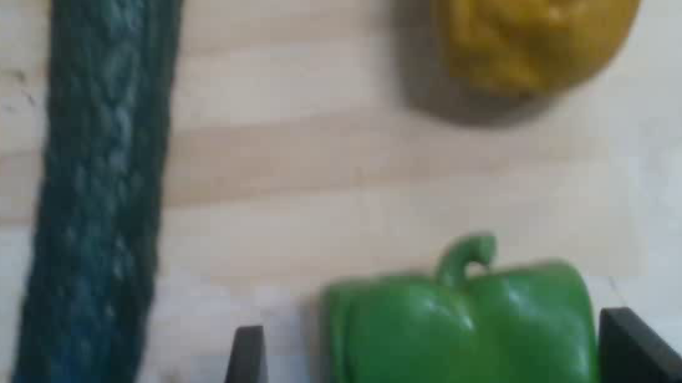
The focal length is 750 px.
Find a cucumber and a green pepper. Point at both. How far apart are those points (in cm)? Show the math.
Cucumber: at (103, 216), depth ≈ 20.0 cm
Green pepper: at (464, 355), depth ≈ 17.9 cm
Difference in the image plane ≈ 9.7 cm
Depth difference = 20.0 - 17.9 = 2.1 cm
Distance = sqrt(difference in the image plane^2 + depth difference^2) = sqrt(9.7^2 + 2.1^2) = 9.9 cm
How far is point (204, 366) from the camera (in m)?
0.23
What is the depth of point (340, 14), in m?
0.24
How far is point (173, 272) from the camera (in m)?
0.23
